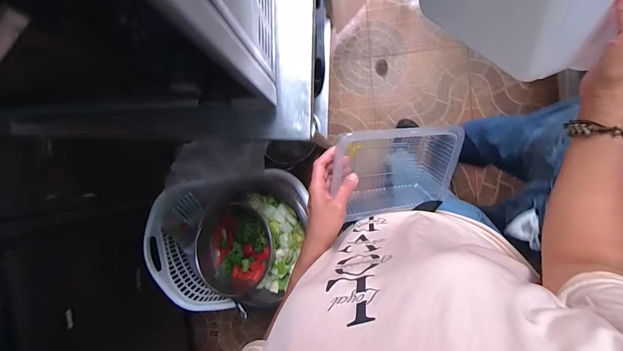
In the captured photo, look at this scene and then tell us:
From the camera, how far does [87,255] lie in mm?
841

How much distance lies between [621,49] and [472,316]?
325mm

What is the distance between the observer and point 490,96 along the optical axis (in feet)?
3.980

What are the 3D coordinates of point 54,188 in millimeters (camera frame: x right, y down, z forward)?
(-646, 32, 758)

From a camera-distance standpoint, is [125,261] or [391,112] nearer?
[125,261]

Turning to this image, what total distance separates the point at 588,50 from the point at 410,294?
0.378 m

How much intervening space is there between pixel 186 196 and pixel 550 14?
82.9cm

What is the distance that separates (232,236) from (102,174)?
1.437 ft

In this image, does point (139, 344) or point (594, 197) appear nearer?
point (594, 197)

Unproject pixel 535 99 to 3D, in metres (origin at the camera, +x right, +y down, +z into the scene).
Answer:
(0.864, -0.294, 1.162)

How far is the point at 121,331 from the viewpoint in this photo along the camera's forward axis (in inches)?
36.26

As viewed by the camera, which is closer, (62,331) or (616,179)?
(616,179)

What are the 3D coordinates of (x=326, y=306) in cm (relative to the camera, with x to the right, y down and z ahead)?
(1.3, 11.5, 26.4)

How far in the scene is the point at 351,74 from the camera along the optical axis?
1276 millimetres

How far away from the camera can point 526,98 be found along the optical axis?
117.8cm

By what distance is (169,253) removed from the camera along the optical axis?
0.857 m

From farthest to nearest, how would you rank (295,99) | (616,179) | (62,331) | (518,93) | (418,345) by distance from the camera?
(518,93), (62,331), (295,99), (616,179), (418,345)

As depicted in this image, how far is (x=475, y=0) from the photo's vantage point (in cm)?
41.7

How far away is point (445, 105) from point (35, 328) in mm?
1433

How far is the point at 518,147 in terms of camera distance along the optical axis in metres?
0.674

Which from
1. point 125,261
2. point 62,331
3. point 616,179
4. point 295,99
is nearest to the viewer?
point 616,179

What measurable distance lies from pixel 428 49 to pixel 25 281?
144.7 cm

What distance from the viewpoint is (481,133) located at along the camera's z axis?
2.655 feet
